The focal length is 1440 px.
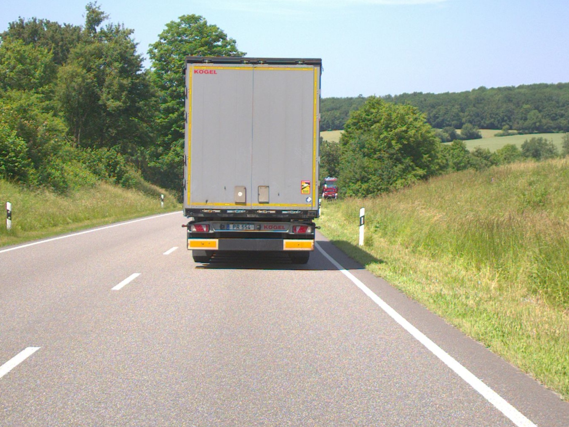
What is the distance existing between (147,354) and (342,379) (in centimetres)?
225

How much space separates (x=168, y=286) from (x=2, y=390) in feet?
36.9

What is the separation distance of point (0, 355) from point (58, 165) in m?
66.1

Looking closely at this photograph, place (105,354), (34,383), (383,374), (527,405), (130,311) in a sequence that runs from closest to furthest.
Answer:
(527,405), (34,383), (383,374), (105,354), (130,311)

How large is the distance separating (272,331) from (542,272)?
655 centimetres

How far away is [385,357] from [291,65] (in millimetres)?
13368

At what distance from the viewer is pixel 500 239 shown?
26116mm

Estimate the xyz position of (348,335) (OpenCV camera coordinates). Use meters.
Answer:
(0.68, 1.27, 15.17)

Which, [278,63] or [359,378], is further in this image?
[278,63]

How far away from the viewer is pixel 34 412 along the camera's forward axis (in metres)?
9.68

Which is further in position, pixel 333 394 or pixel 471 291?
pixel 471 291

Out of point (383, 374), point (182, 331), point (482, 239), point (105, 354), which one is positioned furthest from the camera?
point (482, 239)

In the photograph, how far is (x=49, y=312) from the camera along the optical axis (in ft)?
56.7

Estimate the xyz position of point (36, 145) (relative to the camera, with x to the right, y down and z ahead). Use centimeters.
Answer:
(-1158, -315, 6732)

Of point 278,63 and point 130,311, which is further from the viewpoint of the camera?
point 278,63

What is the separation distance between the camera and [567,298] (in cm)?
1895

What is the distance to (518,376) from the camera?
39.2ft

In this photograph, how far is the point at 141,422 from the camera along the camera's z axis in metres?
9.29

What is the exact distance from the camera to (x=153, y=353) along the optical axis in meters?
13.2

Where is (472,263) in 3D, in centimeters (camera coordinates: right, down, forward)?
(370, 97, 2842)

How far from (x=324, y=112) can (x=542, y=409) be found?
52.8 ft

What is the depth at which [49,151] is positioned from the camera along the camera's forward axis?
7819cm

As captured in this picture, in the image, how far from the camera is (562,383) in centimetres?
1105
